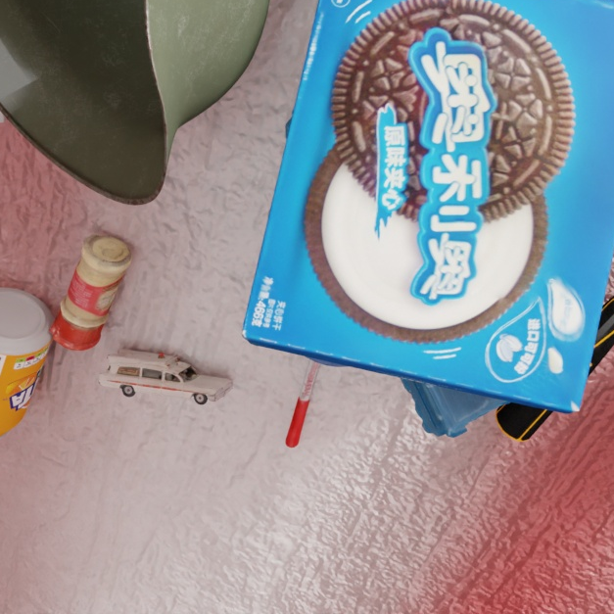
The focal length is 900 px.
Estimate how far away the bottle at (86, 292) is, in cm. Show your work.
Endpoints: (113, 235), (69, 349)
Physical size ≈ 10.4 cm
Size in pixels = √((113 − 69)² + (349 − 235)²) = 122 px
Depth = focal length × physical size ÷ size in pixels = 900 × 10.4 ÷ 122 = 76.7 cm
